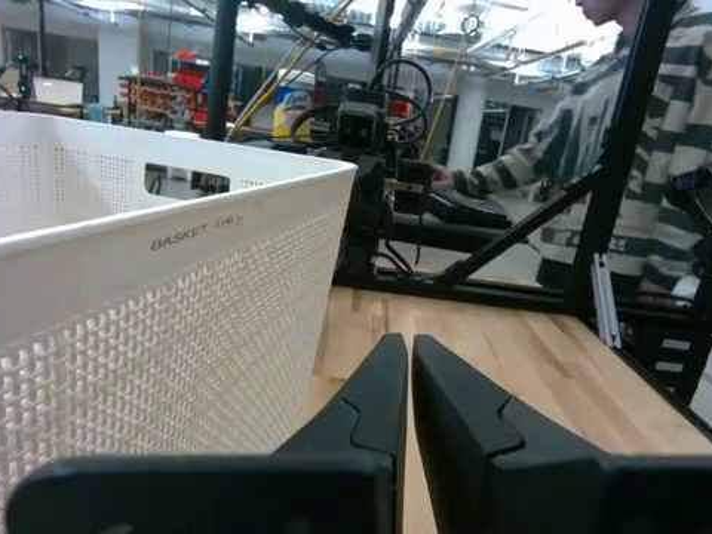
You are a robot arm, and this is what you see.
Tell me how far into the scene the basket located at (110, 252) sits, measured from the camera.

about 12.4 centimeters

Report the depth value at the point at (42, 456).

about 12.3 centimeters

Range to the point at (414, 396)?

about 9.5 centimeters

